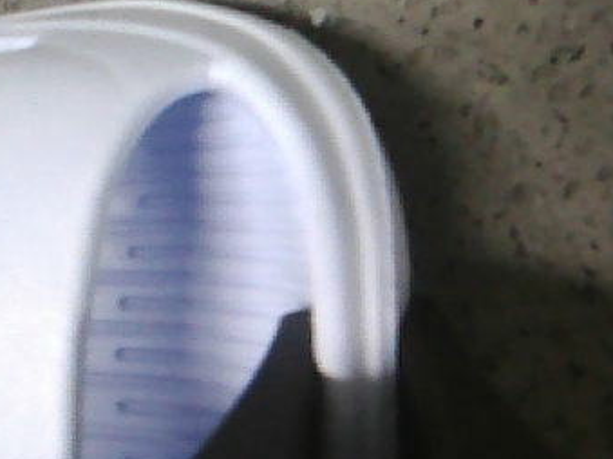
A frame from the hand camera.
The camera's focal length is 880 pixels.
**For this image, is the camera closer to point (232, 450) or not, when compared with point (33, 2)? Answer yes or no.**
Yes

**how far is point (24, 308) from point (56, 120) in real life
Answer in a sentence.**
From point (56, 120) to point (24, 308) it is 1.2 in.

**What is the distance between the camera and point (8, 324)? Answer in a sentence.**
The distance from the camera to point (8, 324) comes out to 5.6 in.

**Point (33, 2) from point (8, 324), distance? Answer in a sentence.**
The Euclidean distance from point (33, 2) to point (8, 324) measures 2.8 in.

